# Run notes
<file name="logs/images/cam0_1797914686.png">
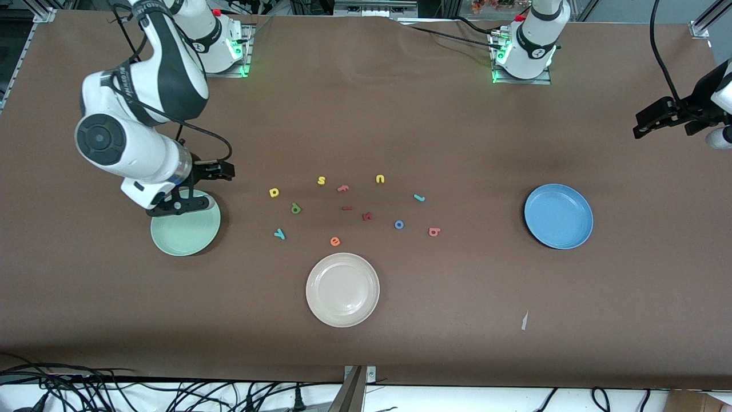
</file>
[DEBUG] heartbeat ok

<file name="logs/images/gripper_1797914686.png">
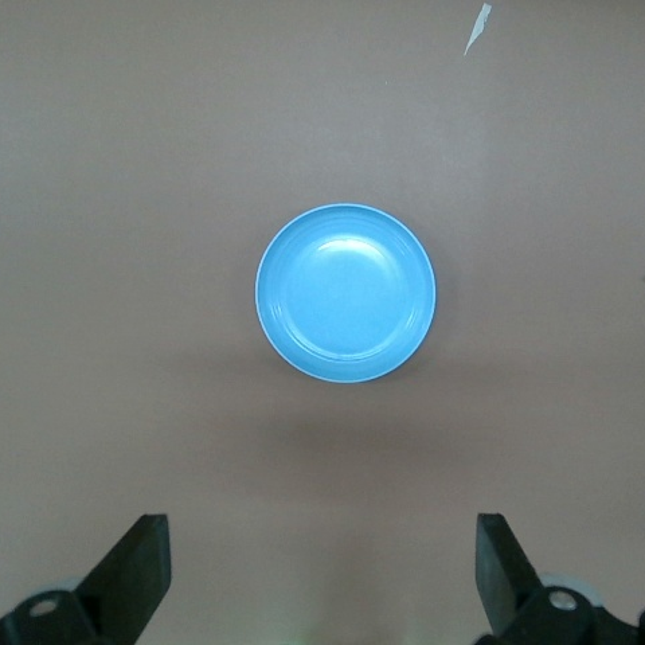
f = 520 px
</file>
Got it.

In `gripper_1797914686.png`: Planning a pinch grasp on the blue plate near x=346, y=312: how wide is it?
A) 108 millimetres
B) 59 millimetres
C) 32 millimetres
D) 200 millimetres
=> D
